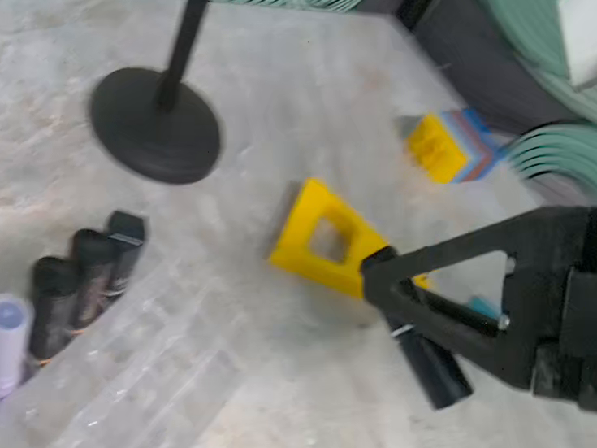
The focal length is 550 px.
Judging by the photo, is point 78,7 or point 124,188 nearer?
point 124,188

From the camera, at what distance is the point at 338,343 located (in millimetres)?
407

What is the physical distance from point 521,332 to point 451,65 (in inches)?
25.22

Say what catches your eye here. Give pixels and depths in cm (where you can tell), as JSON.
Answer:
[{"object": "organizer", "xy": [131, 404]}, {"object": "lilac lipstick", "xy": [3, 336], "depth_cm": 17.4}]

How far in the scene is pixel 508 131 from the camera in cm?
79.0

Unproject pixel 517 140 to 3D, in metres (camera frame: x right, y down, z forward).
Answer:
(0.252, -0.086, 0.783)

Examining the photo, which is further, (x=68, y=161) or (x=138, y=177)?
(x=138, y=177)

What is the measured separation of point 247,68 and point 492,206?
0.28 meters

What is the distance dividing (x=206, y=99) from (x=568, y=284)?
0.32m

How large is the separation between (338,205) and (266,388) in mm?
180

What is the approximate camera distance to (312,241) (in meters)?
0.46

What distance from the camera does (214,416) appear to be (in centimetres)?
31.5

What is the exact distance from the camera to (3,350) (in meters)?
0.18

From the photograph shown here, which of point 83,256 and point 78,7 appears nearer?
point 83,256

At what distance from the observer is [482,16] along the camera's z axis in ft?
2.65

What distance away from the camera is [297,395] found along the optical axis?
1.179ft

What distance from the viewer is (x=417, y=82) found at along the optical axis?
73.6 centimetres

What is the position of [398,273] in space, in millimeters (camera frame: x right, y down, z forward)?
(44, 24, 281)
